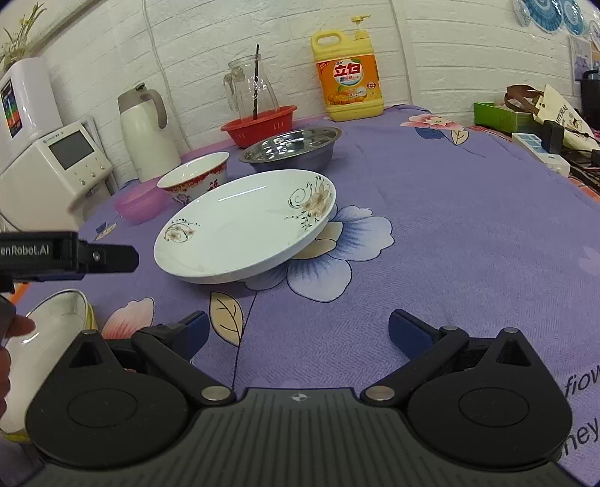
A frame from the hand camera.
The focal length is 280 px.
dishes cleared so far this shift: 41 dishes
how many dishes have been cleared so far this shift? 41 dishes
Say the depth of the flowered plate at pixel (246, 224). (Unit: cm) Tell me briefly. 28.9cm.
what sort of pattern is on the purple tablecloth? it has big flowers and leaves printed on it, plus some lettering.
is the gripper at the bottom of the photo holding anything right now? no, its jaws are open and there's nothing between them.
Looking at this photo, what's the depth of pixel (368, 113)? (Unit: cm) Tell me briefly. Roughly 60.2cm.
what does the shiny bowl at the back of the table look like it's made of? metal, probably stainless steel
